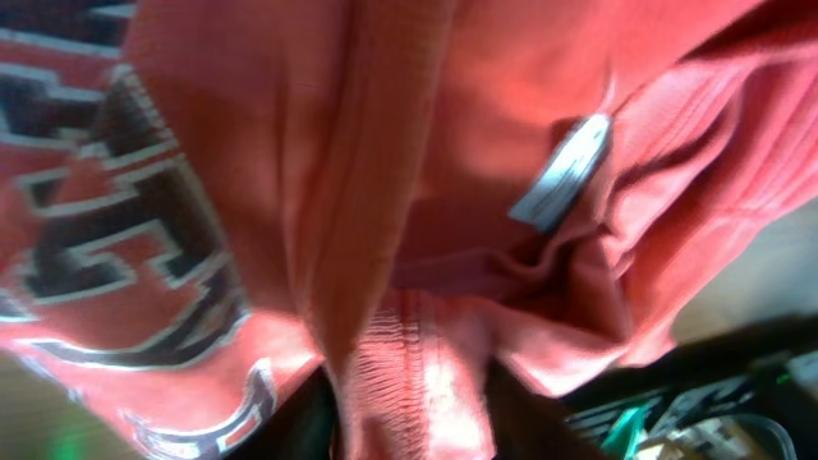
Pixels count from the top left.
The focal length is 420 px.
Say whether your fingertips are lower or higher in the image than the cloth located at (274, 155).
Lower

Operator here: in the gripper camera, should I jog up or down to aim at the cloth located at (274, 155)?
Up

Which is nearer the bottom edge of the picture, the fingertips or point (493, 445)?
Point (493, 445)

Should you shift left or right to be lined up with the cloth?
Left

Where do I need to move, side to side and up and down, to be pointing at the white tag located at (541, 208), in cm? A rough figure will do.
Right: 3 centimeters, then up: 3 centimeters

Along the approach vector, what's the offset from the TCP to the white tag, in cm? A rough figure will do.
3 centimeters

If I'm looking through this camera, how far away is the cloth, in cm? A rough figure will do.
8 centimeters

